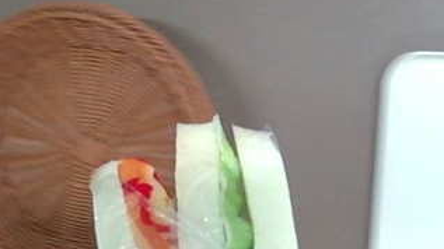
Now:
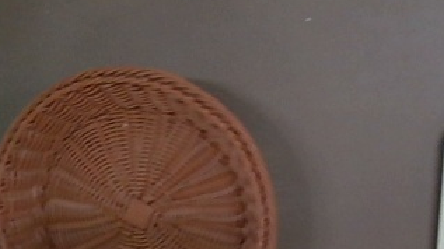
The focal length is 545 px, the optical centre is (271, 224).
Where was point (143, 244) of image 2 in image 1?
hidden
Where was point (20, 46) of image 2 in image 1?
out of view
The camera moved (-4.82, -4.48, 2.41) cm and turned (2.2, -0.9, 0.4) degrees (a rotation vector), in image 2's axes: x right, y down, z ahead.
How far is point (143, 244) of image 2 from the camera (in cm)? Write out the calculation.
Same point in image 1: hidden, so can't triangulate
Depth by eye ≈ 57.4 cm
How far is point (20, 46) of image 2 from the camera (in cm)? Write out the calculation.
Same point in image 1: out of view, so can't triangulate
Depth by eye ≈ 56.1 cm
